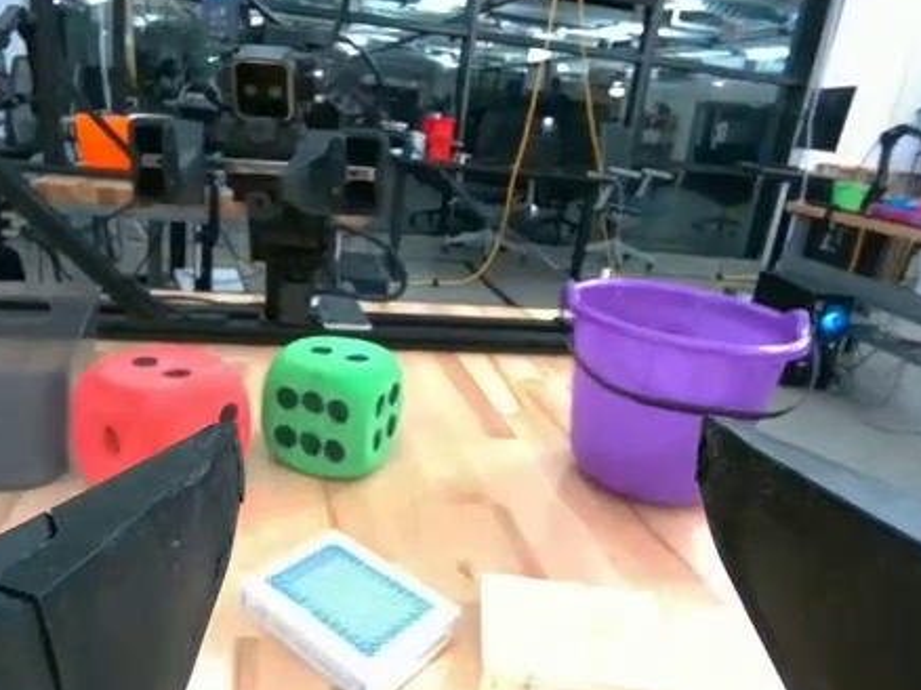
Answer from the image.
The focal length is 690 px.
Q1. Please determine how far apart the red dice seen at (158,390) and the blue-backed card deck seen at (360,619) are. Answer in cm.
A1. 17.5cm.

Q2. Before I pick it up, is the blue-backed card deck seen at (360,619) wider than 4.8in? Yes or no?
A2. No.

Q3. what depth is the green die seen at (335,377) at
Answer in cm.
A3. 44.8cm.

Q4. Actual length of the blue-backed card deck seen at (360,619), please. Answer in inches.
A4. 3.6in.

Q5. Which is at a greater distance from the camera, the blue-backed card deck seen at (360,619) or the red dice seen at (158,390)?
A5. The red dice.

